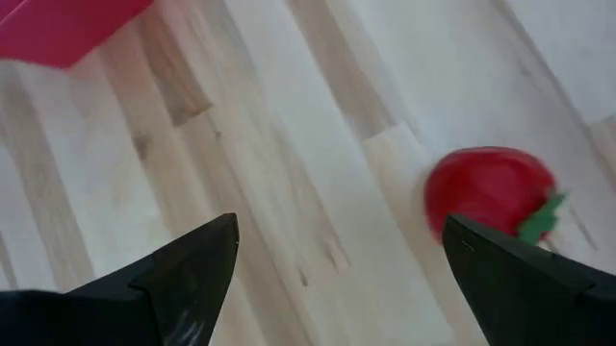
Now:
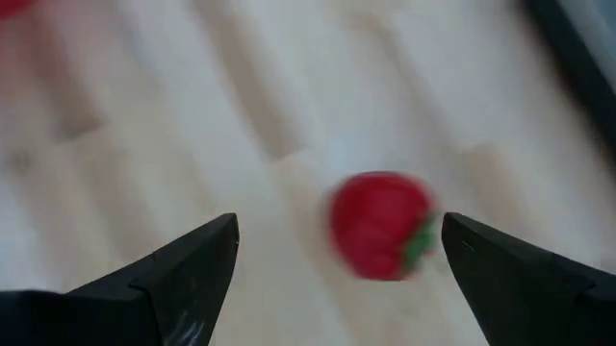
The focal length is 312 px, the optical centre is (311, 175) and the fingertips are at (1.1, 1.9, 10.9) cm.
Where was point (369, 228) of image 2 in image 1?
[475, 208]
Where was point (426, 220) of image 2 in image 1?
[550, 199]
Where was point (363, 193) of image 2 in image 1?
[465, 170]
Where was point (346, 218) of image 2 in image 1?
[447, 198]
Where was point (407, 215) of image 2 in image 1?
[524, 194]
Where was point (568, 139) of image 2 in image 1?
out of view
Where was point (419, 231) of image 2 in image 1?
[540, 211]
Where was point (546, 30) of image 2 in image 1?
out of view
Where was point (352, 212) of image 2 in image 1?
[453, 191]
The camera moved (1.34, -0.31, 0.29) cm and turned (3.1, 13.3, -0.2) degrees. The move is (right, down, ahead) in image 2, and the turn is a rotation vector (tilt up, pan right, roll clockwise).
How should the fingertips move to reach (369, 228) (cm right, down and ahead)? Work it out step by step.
Same point in image 1: (475, 208)
Lens distortion: small
Without the rotation = (475, 208) rotated by (-3.1, -13.3, 0.2) degrees = (392, 222)
Parallax in x = 392 - 369 = 23 px
Pixels from centre = 392 - 311 = 81 px
Depth = (focal length * move right - pixels from centre * move ahead) / parallax = (312 * 1.34 - 81 * 0.29) / 23 = (418.08 - 23.49) / 23 = 394.59 / 23 = 17.2 cm
Right of the camera = (x - centre x) * depth / focal length = (369 - 311) * 17.2 / 312 = 3.2 cm
Down from the camera = (y - centre y) * depth / focal length = (228 - 175) * 17.2 / 312 = 2.9 cm
Offset = (right, down, depth) - fingertips = (3.2, 2.9, 17.2) - (1.1, 1.9, 10.9) = (2.1, 1.0, 6.3) cm
Between the fingers? no
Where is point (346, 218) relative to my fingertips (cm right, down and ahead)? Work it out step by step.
Same point in image 1: (447, 198)
Lens distortion: small
Without the rotation = (447, 198) rotated by (-3.1, -13.3, 0.2) degrees = (368, 213)
Parallax in x = 368 - 346 = 22 px
Pixels from centre = 368 - 311 = 57 px
Depth = (focal length * move right - pixels from centre * move ahead) / parallax = (312 * 1.34 - 57 * 0.29) / 22 = (418.08 - 16.53) / 22 = 401.55 / 22 = 18.3 cm
Right of the camera = (x - centre x) * depth / focal length = (346 - 311) * 18.3 / 312 = 2.1 cm
Down from the camera = (y - centre y) * depth / focal length = (218 - 175) * 18.3 / 312 = 2.5 cm
Offset = (right, down, depth) - fingertips = (2.1, 2.5, 18.3) - (1.1, 1.9, 10.9) = (1.0, 0.6, 7.4) cm
Between the fingers? no
